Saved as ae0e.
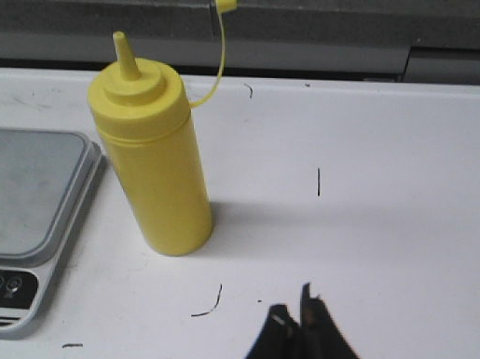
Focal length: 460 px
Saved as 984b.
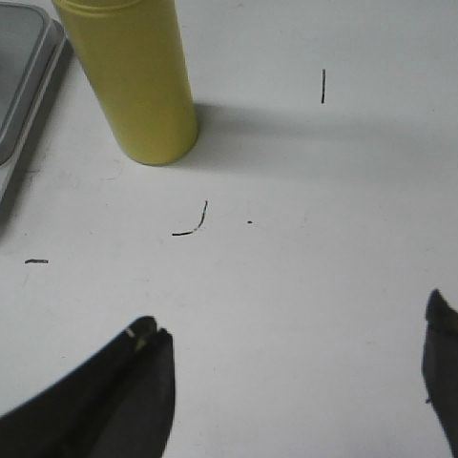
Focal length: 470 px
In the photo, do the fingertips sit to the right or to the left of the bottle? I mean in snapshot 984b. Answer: right
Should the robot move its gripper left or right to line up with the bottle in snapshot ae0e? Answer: left
